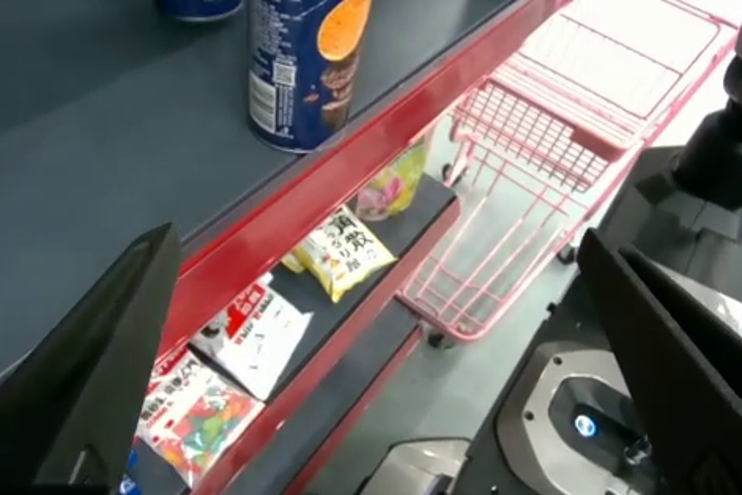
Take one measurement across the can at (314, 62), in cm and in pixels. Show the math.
Physical size ~ 6.2 cm
Endpoints: (251, 61), (358, 64)
Apparent size = sqrt((358 - 251)**2 + (64 - 61)**2) = 107 px
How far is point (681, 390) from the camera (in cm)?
8.9
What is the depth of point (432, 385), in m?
1.31
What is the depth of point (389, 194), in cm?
82.5
